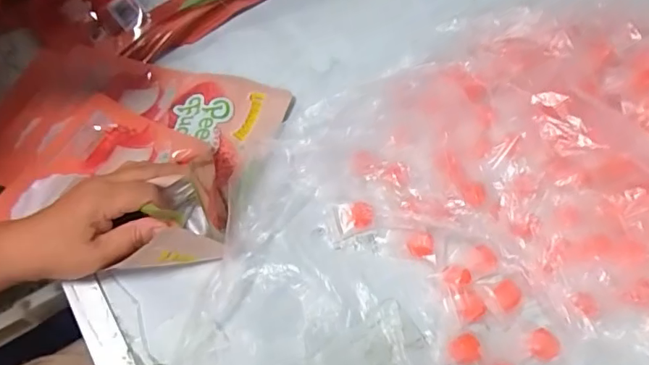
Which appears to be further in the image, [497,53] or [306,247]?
[497,53]

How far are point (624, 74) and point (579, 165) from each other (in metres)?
0.092

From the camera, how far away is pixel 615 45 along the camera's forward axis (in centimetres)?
42.6

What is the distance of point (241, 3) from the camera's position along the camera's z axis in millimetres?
551

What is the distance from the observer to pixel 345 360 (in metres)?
0.337

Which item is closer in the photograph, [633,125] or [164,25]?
[633,125]

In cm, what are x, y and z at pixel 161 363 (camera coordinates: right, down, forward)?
(-11.9, 13.2, 34.1)

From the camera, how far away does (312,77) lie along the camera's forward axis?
1.659 ft

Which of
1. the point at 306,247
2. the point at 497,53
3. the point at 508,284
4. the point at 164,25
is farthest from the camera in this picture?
the point at 164,25

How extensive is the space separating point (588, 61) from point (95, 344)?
1.561 feet

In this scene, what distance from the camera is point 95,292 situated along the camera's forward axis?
0.372 m

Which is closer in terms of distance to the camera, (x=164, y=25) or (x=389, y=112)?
(x=389, y=112)

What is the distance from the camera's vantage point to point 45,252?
340 millimetres

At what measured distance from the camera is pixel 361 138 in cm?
39.5

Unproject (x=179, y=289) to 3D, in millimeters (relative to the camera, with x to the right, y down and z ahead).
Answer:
(-115, 85, 372)

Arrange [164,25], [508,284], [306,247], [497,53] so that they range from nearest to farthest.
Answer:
[508,284] → [306,247] → [497,53] → [164,25]

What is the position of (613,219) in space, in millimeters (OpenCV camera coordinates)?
(213, 27, 347)

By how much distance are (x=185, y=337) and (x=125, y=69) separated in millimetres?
292

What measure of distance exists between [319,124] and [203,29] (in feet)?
0.719

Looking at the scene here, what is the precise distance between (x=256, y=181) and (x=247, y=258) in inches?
2.66

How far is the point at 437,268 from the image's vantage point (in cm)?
37.2

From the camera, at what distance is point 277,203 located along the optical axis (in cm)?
40.5

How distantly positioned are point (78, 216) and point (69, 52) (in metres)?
0.253
